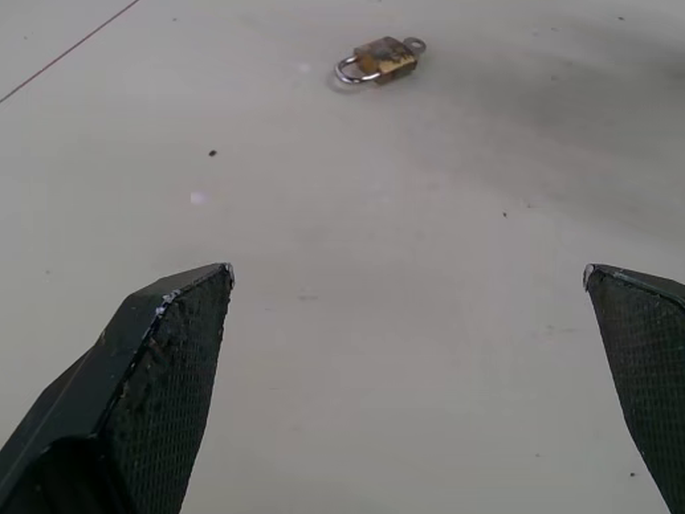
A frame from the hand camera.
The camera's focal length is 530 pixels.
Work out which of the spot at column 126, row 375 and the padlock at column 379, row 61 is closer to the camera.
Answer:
the spot at column 126, row 375
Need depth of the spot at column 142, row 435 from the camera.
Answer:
around 7 centimeters
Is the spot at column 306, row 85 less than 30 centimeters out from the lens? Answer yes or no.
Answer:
yes
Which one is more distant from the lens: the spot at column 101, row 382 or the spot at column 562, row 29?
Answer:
the spot at column 562, row 29
